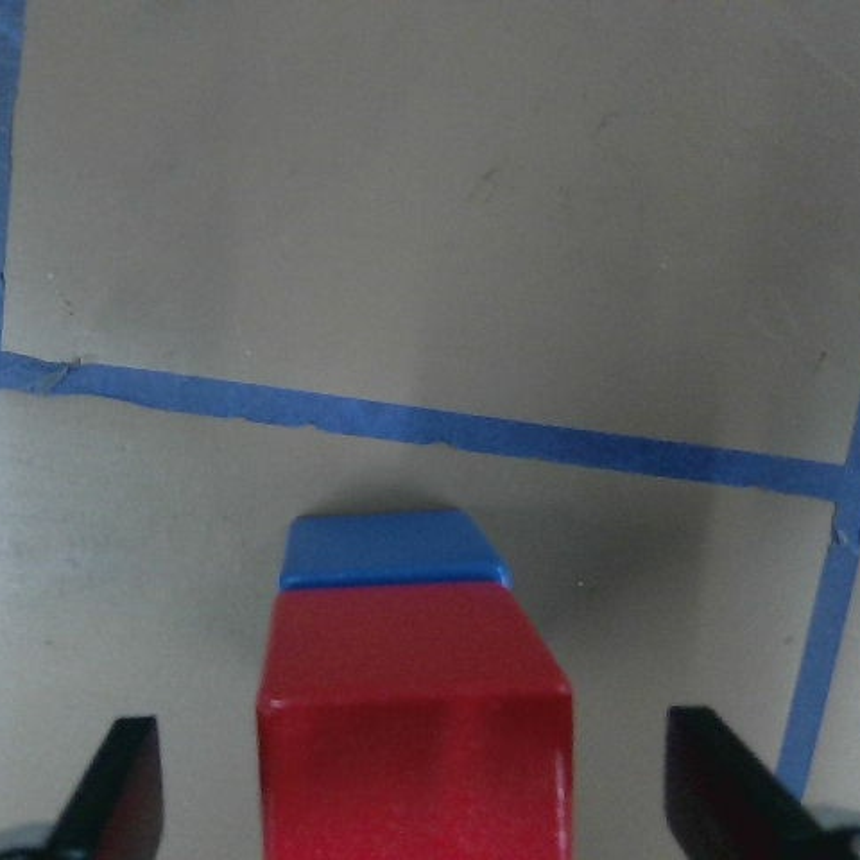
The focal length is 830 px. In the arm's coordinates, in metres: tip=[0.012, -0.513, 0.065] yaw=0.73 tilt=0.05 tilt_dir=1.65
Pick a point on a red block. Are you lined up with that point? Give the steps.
Red block: pixel (416, 703)
Where the gripper would land: (407, 730)
Offset right in the picture ≈ -0.002 m
Offset up in the picture ≈ 0.018 m
Picture right, in the arm's axes = (cos(yaw), sin(yaw)) = (cos(0.73), sin(0.73)) = (0.745, 0.667)
Picture up, in the arm's axes = (-sin(yaw), cos(yaw)) = (-0.667, 0.745)
Move = offset right × picture right + offset up × picture up = -0.002 × (0.745, 0.667) + 0.018 × (-0.667, 0.745) = (-0.013, 0.012) m
New position = tip + move = (0.012, -0.513) + (-0.013, 0.012) = (-0.001, -0.501) m
Distance to move = √((-0.013)² + 0.012²) = 0.018 m
Lined up (within 0.02 m)? 0.018 < 0.02, so yes
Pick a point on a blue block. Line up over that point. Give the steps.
Blue block: pixel (420, 547)
Where the gripper would land: (407, 730)
Offset right in the picture ≈ 0.006 m
Offset up in the picture ≈ 0.028 m
Picture right, in the arm's axes = (cos(yaw), sin(yaw)) = (cos(0.73), sin(0.73)) = (0.745, 0.667)
Picture up, in the arm's axes = (-sin(yaw), cos(yaw)) = (-0.667, 0.745)
Move = offset right × picture right + offset up × picture up = 0.006 × (0.745, 0.667) + 0.028 × (-0.667, 0.745) = (-0.014, 0.025) m
New position = tip + move = (0.012, -0.513) + (-0.014, 0.025) = (-0.002, -0.488) m
Distance to move = √((-0.014)² + 0.025²) = 0.029 m
Lined up already (within 0.02 m)? 0.029 ≥ 0.02, so no
